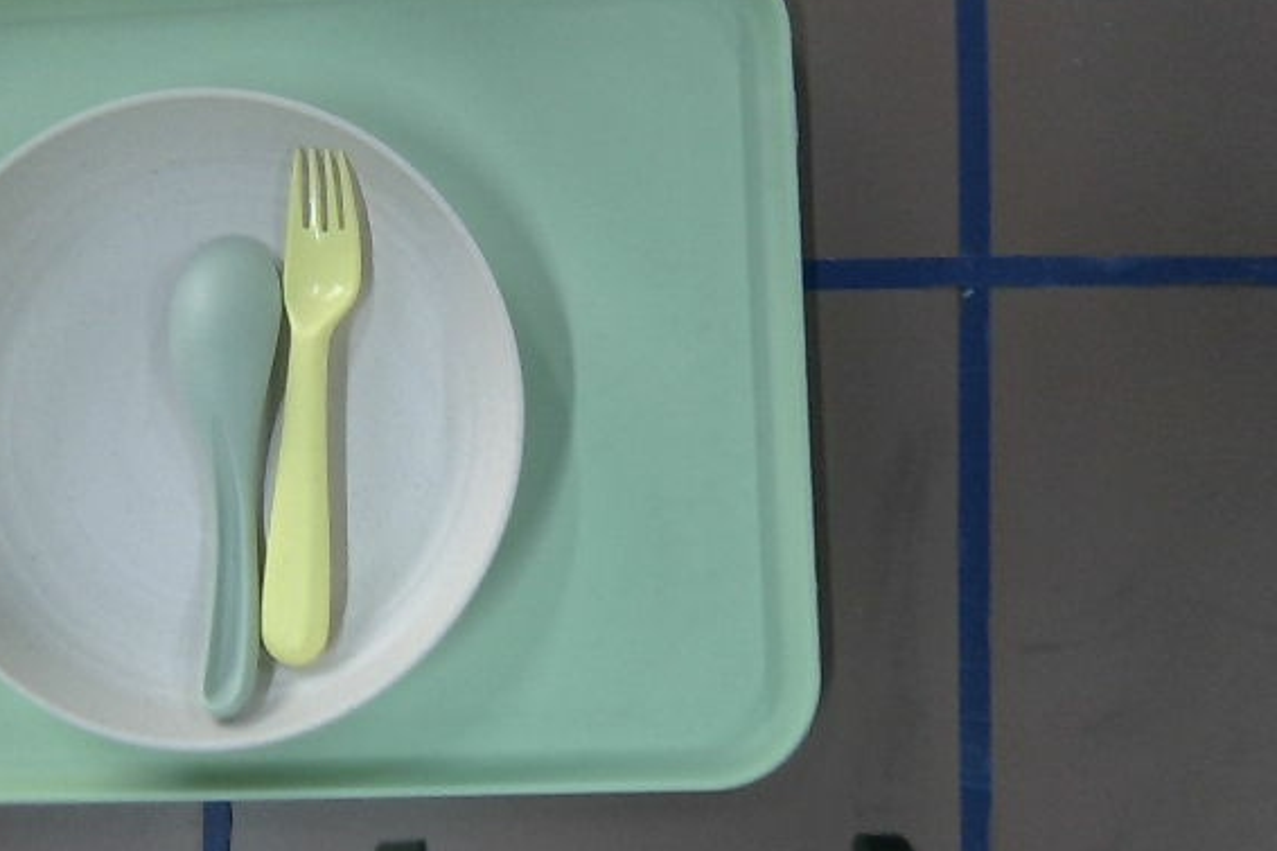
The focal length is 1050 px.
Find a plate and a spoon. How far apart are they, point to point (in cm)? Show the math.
Plate: pixel (41, 452), depth ≈ 33.9 cm
Spoon: pixel (226, 305), depth ≈ 33.2 cm
Offset across the image ≈ 7.7 cm
Depth offset = 33.9 - 33.2 = 0.7 cm
Straight-line distance = √(offset across the image² + depth offset²) = √(7.7² + 0.7²) = 7.7 cm
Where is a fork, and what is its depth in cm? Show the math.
Location: (321, 233)
Opposite edges: (297, 665), (331, 151)
Size in the image = √((331 - 297)² + (665 - 151)²) = 515 px
Real size ≈ 16.0 cm
Distance = focal length × real size / size in the image = 1050 × 16.0 / 515 = 32.6 cm
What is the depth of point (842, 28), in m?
0.335
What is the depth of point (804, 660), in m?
0.324
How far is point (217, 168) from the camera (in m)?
0.331
